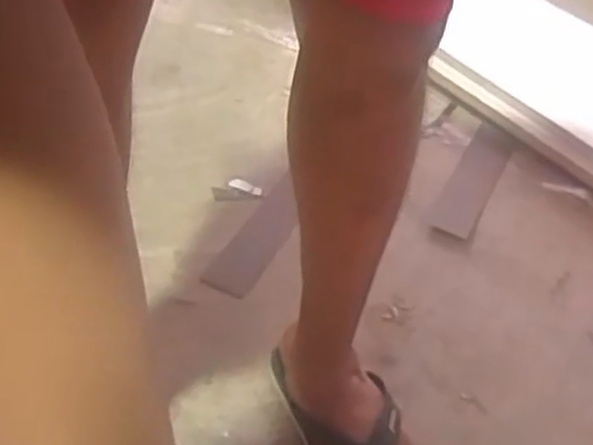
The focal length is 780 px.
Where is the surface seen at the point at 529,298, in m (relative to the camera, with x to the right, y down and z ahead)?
(0.298, 0.097, 1.010)

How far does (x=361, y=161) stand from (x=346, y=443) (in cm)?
27.4

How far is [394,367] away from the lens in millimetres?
904

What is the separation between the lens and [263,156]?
119.4cm

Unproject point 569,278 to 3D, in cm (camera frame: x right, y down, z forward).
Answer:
(35.0, 7.2, 101.5)

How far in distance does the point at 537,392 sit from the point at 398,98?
468 millimetres

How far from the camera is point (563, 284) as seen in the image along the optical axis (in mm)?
1014

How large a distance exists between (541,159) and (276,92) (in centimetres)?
42.2

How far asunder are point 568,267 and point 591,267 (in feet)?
0.093

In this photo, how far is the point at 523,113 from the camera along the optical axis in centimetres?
124.9

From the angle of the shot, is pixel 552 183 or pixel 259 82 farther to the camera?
pixel 259 82

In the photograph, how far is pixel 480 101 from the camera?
1282mm

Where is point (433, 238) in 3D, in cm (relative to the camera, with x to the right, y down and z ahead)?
(18.6, 2.1, 107.4)

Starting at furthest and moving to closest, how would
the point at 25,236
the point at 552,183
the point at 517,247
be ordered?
the point at 552,183 > the point at 517,247 > the point at 25,236

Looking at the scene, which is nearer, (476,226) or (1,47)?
(1,47)

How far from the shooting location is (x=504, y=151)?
1.229 meters

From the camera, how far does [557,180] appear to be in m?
1.174

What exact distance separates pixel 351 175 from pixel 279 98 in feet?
2.052

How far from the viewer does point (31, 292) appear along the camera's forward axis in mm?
232

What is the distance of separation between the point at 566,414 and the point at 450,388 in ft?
0.415

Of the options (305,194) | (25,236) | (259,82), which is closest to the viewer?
(25,236)

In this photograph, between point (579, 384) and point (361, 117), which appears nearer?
point (361, 117)

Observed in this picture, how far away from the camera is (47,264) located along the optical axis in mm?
237
